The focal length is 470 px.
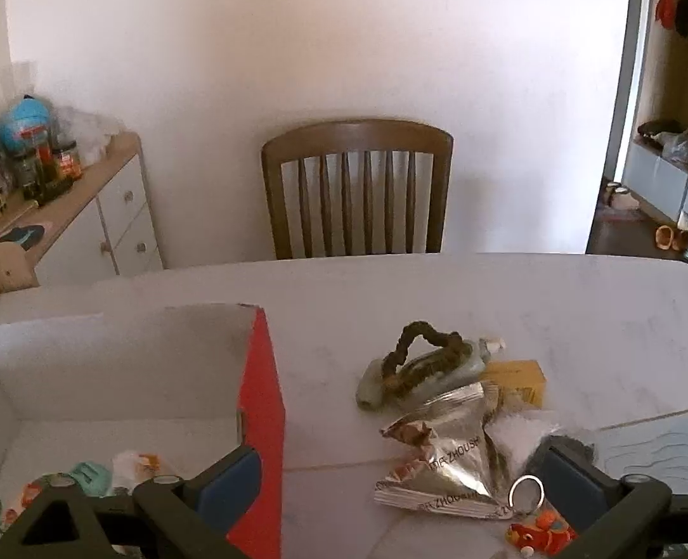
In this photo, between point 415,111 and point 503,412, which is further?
point 415,111

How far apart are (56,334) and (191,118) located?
89.9 centimetres

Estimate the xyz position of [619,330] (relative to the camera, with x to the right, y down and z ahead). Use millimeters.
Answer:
(295, 49, 447)

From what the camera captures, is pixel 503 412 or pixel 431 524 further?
pixel 503 412

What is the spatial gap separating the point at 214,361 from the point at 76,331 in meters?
0.12

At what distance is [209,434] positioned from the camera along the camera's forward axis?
1.179ft

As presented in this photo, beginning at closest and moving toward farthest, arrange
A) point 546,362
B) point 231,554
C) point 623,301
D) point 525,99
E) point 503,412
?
1. point 231,554
2. point 503,412
3. point 546,362
4. point 623,301
5. point 525,99

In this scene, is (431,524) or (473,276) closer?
(431,524)

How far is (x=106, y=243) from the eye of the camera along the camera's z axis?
0.90m

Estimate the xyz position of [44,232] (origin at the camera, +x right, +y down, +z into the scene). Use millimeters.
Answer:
(-504, -92, 678)

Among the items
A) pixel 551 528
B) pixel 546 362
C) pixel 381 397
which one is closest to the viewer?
pixel 551 528

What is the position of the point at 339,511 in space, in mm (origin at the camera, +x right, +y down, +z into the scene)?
(-6, 158, 298)

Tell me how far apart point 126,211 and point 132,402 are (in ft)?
2.54

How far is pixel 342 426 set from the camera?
364 mm

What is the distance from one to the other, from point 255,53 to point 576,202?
3.279 ft

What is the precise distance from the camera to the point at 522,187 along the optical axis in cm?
127.0

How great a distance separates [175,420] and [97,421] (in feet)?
0.27

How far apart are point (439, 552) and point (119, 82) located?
119.0 centimetres

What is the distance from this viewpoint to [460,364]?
34.9cm

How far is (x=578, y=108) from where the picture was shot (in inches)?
45.13

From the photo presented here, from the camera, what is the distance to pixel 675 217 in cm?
226.4

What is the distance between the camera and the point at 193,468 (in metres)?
0.33

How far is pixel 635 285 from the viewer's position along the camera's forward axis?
0.52m
